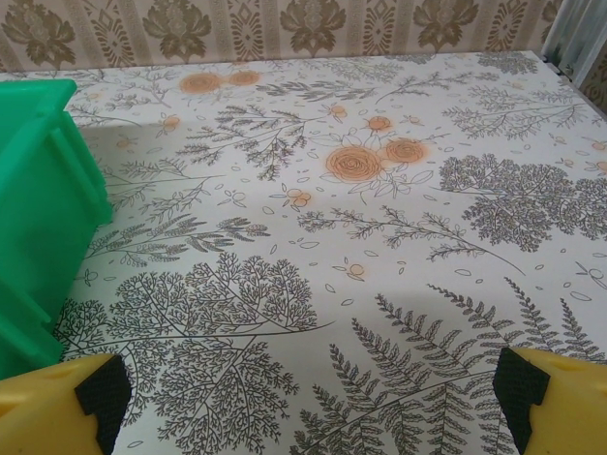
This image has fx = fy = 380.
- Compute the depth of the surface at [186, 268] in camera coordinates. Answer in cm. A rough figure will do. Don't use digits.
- Twenty-one centimetres
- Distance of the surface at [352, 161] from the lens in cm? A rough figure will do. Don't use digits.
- Twenty-seven centimetres
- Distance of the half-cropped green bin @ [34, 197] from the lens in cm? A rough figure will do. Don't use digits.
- Seventeen centimetres
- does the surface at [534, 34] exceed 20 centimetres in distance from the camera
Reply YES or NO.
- YES
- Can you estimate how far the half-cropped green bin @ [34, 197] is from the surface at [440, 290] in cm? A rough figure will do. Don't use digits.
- Twenty centimetres
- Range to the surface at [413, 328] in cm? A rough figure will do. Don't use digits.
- Nineteen centimetres
